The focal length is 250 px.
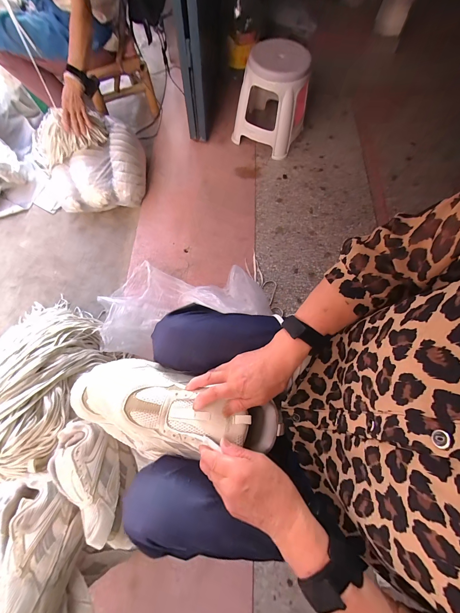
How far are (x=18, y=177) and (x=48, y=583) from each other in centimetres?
148.9

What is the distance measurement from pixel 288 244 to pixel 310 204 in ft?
0.834

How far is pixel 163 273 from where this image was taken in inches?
37.72

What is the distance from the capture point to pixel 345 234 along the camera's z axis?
3.679 ft

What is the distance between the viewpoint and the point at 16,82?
3.947ft

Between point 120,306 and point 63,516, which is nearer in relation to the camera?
point 63,516

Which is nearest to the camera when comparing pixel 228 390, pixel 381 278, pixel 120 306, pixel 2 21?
pixel 381 278

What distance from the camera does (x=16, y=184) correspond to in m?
1.142

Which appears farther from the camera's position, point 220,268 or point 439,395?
point 220,268

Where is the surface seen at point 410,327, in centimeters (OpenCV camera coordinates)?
(15.4, 1.8, 21.6)

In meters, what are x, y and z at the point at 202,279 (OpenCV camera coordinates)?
(-0.106, -0.108, 0.992)

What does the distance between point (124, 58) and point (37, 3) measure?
0.326 meters

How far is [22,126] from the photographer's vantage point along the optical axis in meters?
1.339

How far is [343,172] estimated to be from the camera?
1287mm

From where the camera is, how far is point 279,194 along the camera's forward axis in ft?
3.917

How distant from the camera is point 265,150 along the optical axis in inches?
51.40

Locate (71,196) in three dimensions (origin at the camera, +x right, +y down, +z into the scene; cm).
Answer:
(-64.6, -44.8, 102.7)

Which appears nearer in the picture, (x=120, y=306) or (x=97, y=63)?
(x=120, y=306)

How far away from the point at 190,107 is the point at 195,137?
13.9 centimetres

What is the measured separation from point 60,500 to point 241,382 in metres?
0.485

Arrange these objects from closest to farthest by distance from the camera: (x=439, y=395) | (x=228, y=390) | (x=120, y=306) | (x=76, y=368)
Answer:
(x=439, y=395), (x=228, y=390), (x=76, y=368), (x=120, y=306)

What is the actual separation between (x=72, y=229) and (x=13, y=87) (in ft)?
2.653

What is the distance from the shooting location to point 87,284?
3.307 feet
